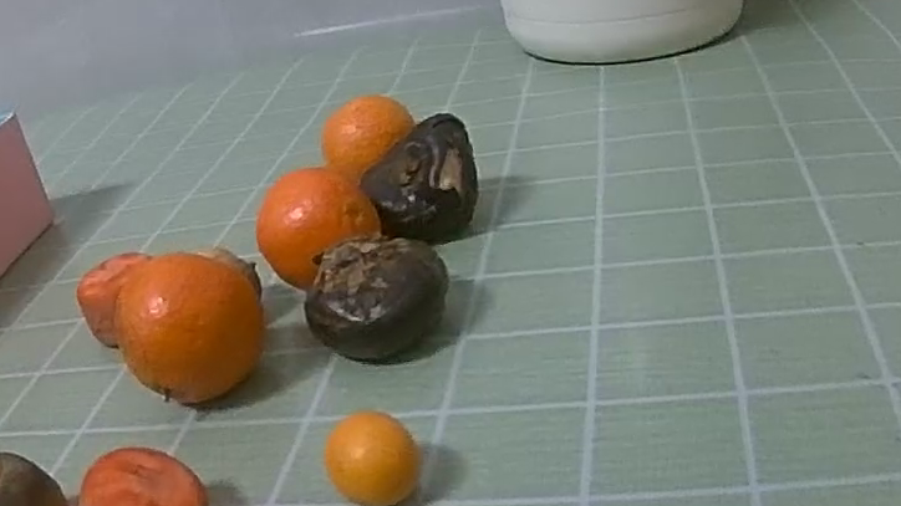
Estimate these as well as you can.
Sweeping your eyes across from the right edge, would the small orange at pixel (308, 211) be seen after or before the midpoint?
after
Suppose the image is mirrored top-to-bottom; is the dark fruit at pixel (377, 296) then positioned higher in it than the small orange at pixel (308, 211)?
yes
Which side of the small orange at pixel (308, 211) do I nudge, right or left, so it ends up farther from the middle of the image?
right
